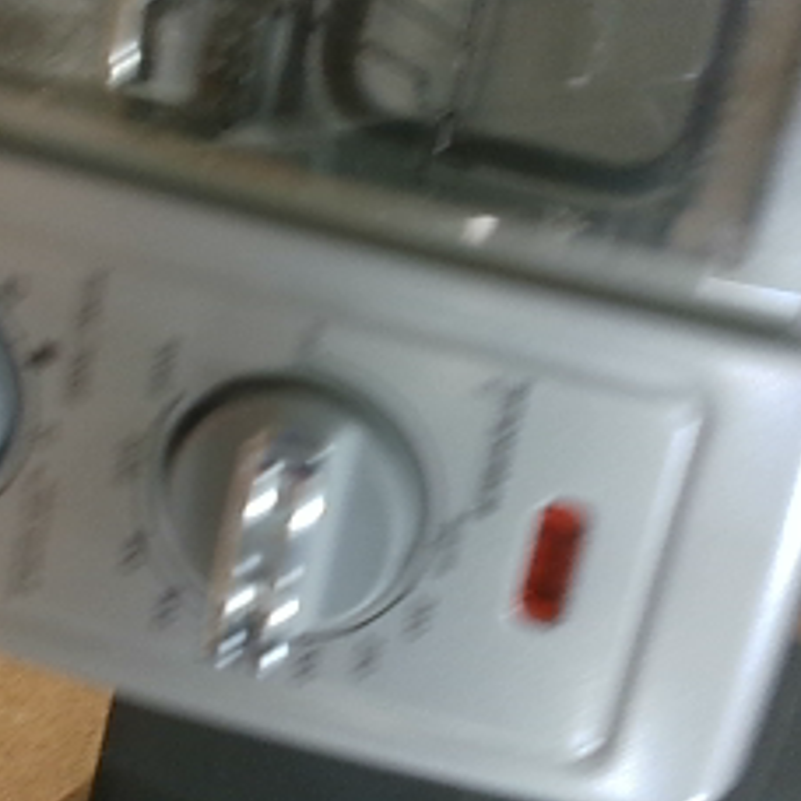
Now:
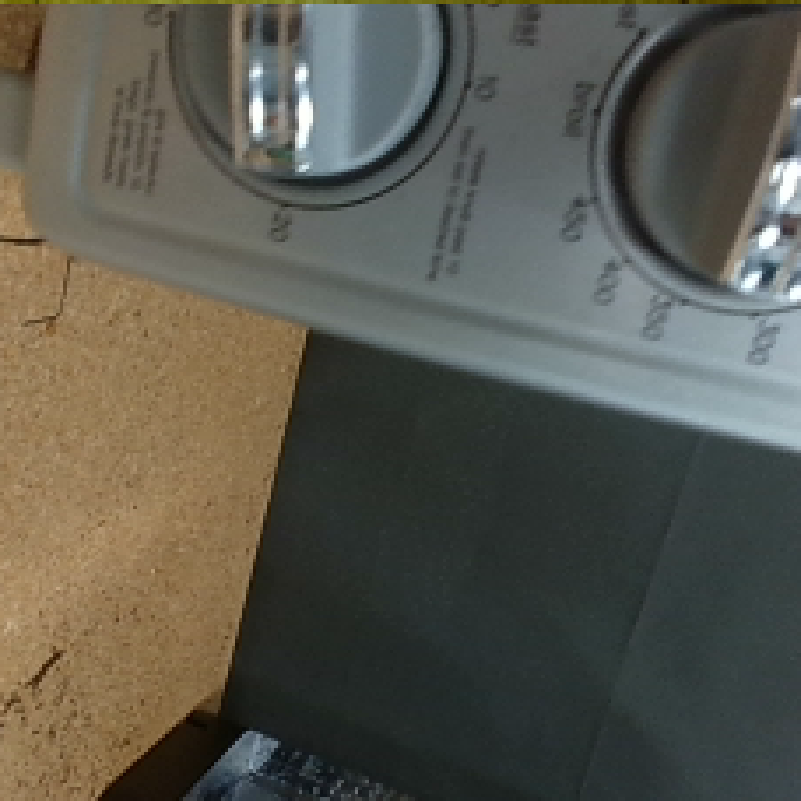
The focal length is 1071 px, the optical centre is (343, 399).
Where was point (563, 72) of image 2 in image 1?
[115, 424]
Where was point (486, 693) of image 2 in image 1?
[341, 792]
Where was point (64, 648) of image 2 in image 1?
out of view
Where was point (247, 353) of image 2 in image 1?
hidden
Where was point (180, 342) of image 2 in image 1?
hidden
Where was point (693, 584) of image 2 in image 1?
hidden
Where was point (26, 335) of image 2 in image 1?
out of view
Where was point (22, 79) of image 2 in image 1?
out of view
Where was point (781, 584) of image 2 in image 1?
hidden
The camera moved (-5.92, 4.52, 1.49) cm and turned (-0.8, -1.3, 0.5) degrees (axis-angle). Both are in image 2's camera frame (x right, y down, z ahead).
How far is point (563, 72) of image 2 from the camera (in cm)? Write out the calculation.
In image 1: (115, 424)
Lens distortion: small
With the camera's turn undone = (115, 424) rotated by (0.8, 1.3, -0.5) degrees = (140, 411)
Shift in x = 140 - 563 = -423 px
Pixels from centre = 140 - 343 = -203 px
Depth = (focal length · move right - pixels from centre · move ahead) / shift = (1071 · (-5.92) - (-203) · 1.49) / (-423) = (-6340.32 - (-302.47)) / (-423) = -6037.85 / (-423) = 14.3 cm
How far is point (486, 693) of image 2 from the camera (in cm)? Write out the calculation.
In image 1: (341, 792)
Lens distortion: small
With the camera's turn undone = (341, 792) rotated by (0.8, 1.3, -0.5) degrees = (369, 775)
Shift in x = 369 - 486 = -117 px
Pixels from centre = 369 - 343 = 26 px
Depth = (focal length · move right - pixels from centre · move ahead) / shift = (1071 · (-5.92) - 26 · 1.49) / (-117) = (-6340.32 - 38.74) / (-117) = -6379.06 / (-117) = 54.5 cm
